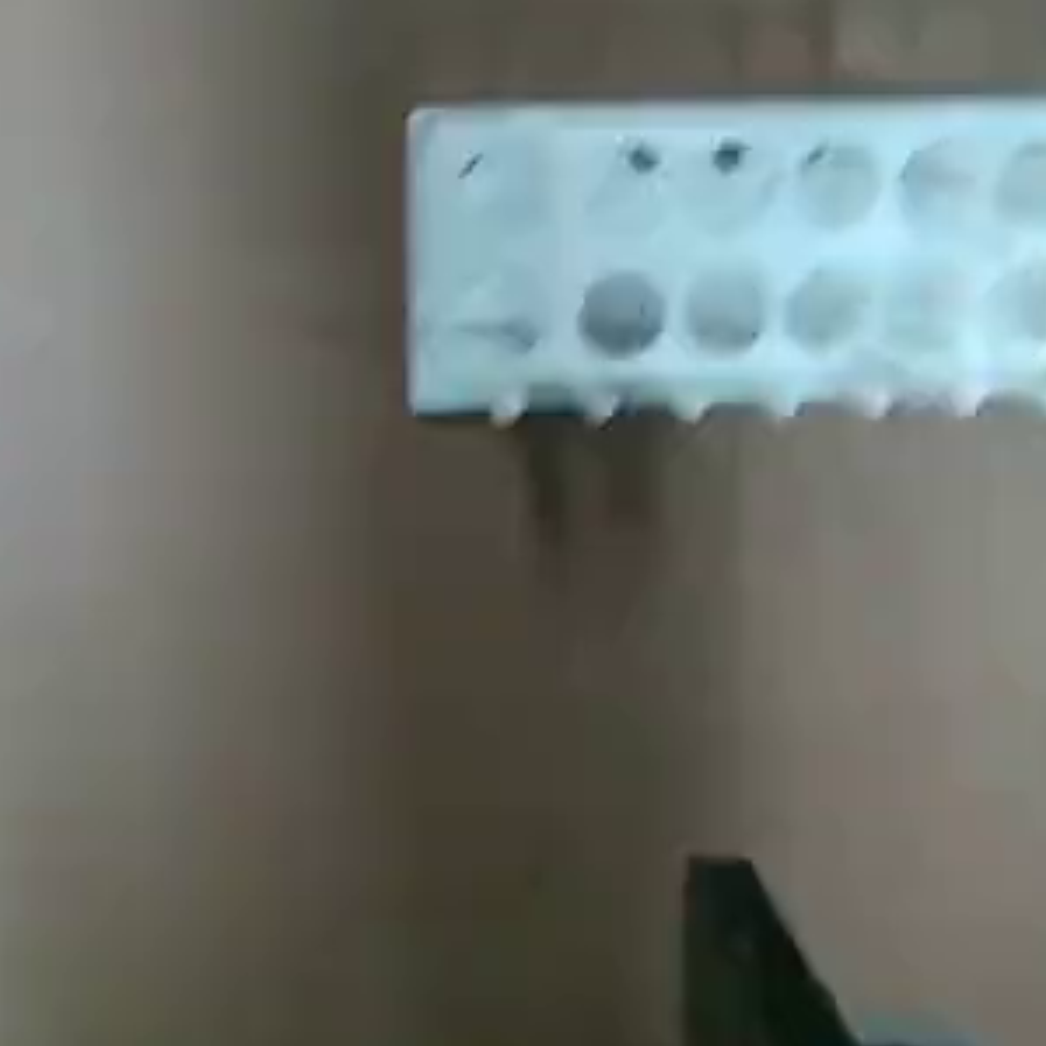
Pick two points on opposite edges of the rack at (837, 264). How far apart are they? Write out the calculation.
Actual span ≈ 8.8 cm
Edge pixels: (830, 99), (834, 406)
Span in the image = √((834 - 830)² + (406 - 99)²) = 307 px
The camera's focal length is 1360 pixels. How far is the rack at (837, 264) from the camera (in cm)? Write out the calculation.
Distance from the camera = focal length × actual span / span in the image = 1360 × 8.8 / 307 = 39.0 cm
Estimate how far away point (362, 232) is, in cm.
45.3
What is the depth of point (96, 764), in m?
0.502
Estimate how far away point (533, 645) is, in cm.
49.7
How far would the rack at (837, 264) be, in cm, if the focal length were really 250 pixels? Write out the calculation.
Distance from the camera = focal length × actual span / span in the image = 250 × 8.8 / 307 = 7.2 cm
